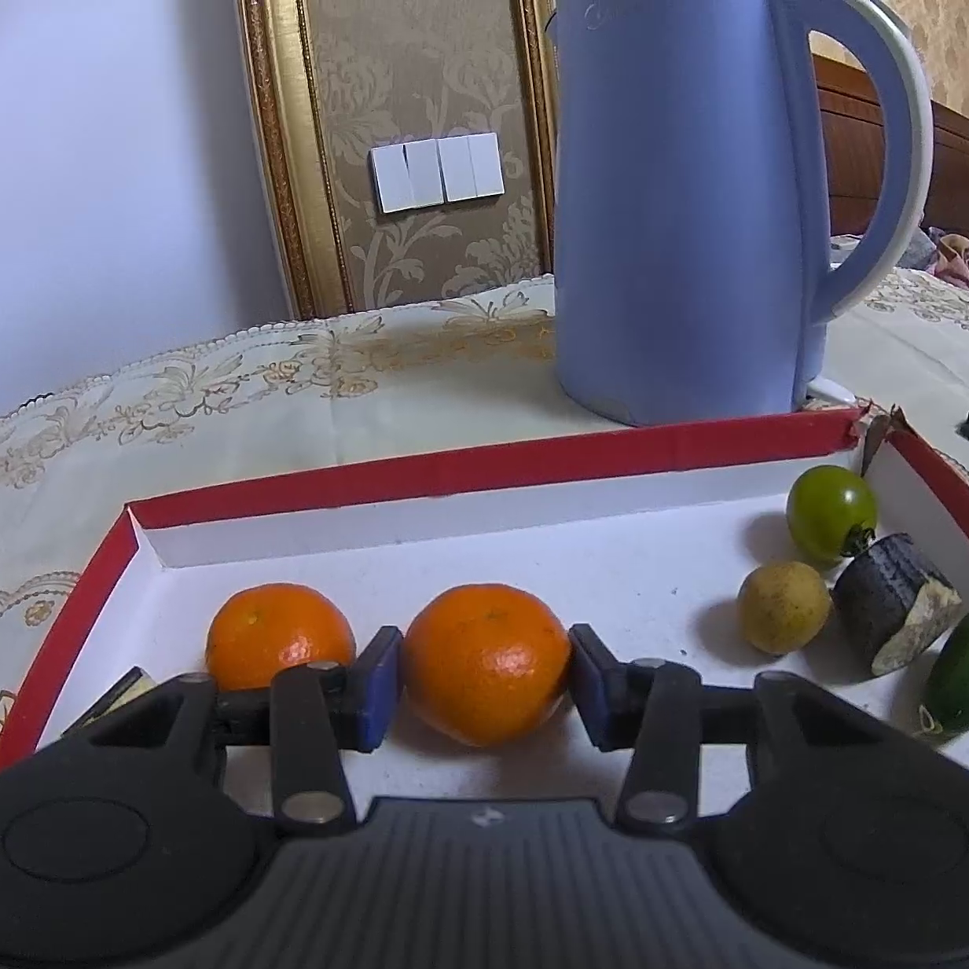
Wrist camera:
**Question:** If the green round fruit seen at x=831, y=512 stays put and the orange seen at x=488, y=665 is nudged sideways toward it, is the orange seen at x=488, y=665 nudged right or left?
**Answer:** right

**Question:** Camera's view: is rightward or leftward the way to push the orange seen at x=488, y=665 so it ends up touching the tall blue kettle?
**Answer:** rightward

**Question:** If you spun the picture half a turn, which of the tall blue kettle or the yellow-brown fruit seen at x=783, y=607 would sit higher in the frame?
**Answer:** the yellow-brown fruit

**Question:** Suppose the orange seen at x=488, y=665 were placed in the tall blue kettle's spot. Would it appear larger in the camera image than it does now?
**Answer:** no

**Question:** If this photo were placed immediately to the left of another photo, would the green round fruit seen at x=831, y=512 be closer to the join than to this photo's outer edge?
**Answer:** yes

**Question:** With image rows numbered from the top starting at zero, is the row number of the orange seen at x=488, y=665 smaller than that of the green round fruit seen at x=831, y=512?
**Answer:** no

